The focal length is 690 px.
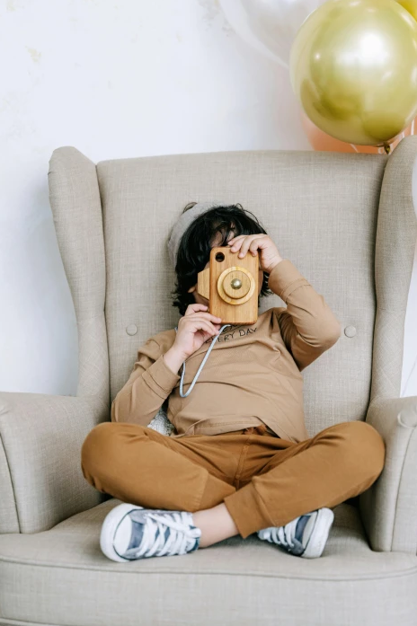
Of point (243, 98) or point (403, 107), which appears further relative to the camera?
point (243, 98)

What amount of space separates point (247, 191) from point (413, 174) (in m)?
0.37

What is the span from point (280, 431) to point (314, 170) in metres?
0.53

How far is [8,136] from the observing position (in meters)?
1.59

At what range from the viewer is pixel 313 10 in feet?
4.32

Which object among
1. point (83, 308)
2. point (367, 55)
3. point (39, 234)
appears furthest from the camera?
point (39, 234)

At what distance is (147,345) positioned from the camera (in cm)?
129

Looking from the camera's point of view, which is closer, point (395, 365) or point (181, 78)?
point (395, 365)

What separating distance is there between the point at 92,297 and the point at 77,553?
0.61m

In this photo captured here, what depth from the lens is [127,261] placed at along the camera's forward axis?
4.57 feet

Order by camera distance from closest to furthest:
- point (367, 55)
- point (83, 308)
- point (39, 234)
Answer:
point (367, 55) → point (83, 308) → point (39, 234)

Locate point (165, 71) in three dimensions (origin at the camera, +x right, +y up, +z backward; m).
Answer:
(-0.10, 0.55, -1.58)

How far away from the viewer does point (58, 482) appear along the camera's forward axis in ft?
3.46

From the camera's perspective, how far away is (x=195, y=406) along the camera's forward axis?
1178mm

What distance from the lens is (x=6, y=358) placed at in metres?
1.60

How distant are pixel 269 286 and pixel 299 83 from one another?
1.20 ft

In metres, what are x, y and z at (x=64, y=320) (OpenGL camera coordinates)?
(-0.34, -0.02, -1.61)

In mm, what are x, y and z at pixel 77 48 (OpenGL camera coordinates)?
(-300, 607, -1591)

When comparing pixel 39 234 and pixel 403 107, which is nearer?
pixel 403 107

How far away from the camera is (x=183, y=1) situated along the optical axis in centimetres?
157

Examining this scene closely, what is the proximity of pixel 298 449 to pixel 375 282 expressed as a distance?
1.43ft

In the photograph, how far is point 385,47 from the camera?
3.76 ft
